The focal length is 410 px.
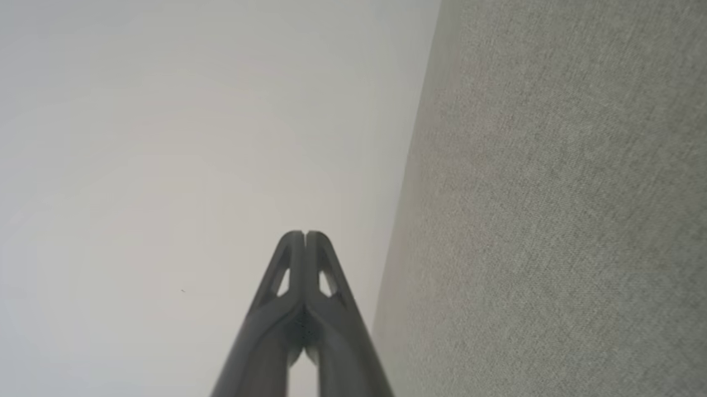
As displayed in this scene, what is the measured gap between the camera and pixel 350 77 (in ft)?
1.801

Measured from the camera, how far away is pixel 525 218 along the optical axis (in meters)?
0.221

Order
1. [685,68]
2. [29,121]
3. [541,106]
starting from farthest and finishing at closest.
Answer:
1. [29,121]
2. [541,106]
3. [685,68]

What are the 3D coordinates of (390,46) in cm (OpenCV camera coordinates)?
(4.9, -20.2, 54.0)

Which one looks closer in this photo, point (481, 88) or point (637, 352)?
point (637, 352)

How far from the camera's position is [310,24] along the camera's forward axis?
50.4cm

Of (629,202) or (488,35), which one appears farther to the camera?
(488,35)

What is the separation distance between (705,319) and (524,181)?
0.325 ft

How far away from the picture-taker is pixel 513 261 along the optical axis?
0.766 feet

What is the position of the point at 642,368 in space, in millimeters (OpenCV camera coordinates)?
(102, 60, 159)

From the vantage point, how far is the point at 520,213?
0.225 m

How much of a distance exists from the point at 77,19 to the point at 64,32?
24mm

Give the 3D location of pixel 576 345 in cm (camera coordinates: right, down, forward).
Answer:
(9.5, 6.3, 19.0)

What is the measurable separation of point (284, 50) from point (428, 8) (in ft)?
0.632

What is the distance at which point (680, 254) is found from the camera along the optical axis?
5.61 inches

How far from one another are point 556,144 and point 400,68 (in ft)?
1.291

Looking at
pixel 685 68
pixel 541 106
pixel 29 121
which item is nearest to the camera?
pixel 685 68

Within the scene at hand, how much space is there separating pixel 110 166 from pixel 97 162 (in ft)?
0.059

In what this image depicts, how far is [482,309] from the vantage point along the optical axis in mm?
266

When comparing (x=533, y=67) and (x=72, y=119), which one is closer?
(x=533, y=67)

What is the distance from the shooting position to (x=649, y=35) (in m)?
0.148

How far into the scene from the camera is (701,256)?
0.446ft

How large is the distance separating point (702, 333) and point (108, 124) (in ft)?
1.911
